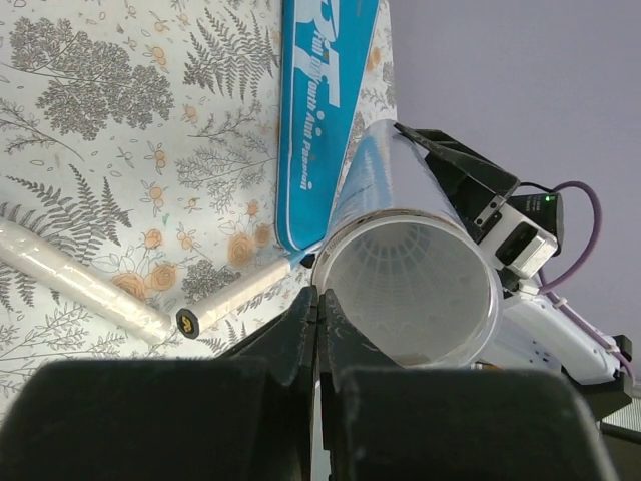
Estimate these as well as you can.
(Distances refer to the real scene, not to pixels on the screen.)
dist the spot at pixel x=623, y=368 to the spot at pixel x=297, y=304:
589 millimeters
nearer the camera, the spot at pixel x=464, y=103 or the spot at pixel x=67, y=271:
the spot at pixel x=67, y=271
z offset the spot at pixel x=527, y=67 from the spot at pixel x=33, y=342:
416 millimeters
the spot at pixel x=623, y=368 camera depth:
516 millimeters
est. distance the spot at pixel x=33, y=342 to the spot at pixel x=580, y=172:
842 millimeters
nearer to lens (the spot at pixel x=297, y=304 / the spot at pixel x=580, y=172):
the spot at pixel x=297, y=304
